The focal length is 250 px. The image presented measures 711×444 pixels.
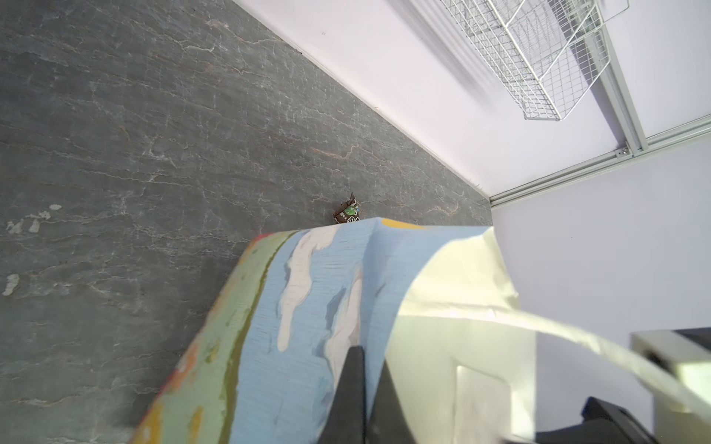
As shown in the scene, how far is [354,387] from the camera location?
72 millimetres

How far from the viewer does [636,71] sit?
508mm

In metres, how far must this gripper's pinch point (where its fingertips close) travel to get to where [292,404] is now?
0.033

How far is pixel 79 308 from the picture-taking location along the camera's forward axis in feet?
0.765

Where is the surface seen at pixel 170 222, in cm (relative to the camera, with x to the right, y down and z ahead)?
(-22.1, 0.5, 29.4)

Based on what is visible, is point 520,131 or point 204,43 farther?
point 520,131

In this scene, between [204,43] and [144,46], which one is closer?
[144,46]

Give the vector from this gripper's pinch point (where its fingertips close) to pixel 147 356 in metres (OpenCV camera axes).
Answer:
(-0.213, 0.080, 0.156)

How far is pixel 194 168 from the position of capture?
1.070 ft

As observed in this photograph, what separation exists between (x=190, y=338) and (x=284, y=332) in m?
0.226

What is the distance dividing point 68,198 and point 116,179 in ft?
0.134

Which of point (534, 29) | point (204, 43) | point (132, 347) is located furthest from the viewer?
point (534, 29)

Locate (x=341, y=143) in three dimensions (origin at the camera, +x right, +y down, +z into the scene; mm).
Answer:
(-35, -144, 510)

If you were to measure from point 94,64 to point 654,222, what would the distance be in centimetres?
109.3

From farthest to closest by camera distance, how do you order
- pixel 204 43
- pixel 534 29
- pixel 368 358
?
pixel 534 29 → pixel 204 43 → pixel 368 358

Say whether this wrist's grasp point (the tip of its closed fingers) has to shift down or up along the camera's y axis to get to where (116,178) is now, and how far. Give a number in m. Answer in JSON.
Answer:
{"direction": "up", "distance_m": 0.092}

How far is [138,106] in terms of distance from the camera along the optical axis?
1.004ft

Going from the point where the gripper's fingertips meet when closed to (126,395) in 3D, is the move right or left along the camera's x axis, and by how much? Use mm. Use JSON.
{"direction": "left", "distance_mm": 221}

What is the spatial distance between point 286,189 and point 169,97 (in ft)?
0.612

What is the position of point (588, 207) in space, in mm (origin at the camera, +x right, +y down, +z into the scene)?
(656, -30, 713)

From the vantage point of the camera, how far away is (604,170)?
2.324 ft

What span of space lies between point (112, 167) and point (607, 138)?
3.336ft

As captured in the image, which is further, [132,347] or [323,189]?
[323,189]

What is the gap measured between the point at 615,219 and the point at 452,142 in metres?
0.465

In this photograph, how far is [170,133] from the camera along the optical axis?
1.050 feet

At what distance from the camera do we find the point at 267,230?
1.194 feet

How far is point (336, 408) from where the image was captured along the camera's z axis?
6.6 cm
